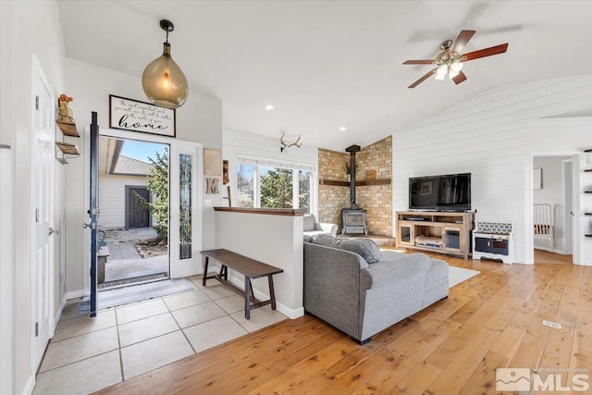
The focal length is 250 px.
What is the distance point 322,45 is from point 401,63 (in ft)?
4.56

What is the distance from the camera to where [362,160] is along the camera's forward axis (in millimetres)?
7715

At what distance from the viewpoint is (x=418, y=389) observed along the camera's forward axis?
157 cm

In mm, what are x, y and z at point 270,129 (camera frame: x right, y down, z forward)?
(-573, -1522, 5594)

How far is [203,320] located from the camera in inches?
97.2

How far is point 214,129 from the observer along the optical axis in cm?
412

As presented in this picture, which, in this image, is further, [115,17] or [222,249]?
[222,249]

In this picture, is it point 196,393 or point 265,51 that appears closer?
point 196,393

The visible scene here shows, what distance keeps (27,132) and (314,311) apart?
2.59 metres

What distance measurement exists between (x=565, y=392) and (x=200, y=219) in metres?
4.11

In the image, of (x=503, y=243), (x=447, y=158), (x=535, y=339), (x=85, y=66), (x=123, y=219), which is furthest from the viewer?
(x=123, y=219)

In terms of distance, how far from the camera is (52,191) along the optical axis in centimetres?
222

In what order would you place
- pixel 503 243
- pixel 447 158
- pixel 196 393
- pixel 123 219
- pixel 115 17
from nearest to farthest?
1. pixel 196 393
2. pixel 115 17
3. pixel 503 243
4. pixel 447 158
5. pixel 123 219

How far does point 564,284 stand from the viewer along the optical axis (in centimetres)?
348

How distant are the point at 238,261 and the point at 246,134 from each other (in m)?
3.50

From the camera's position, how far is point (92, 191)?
244 cm

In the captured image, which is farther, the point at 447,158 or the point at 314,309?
the point at 447,158

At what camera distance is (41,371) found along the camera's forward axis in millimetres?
1730

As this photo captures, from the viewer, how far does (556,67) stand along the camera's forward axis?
397 centimetres

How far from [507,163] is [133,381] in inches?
254

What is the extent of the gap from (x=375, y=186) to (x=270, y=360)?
6.20 meters

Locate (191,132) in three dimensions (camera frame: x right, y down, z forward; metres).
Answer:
(-1.65, -1.02, 3.90)

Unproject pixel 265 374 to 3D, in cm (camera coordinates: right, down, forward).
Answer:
(-21, 122, 171)
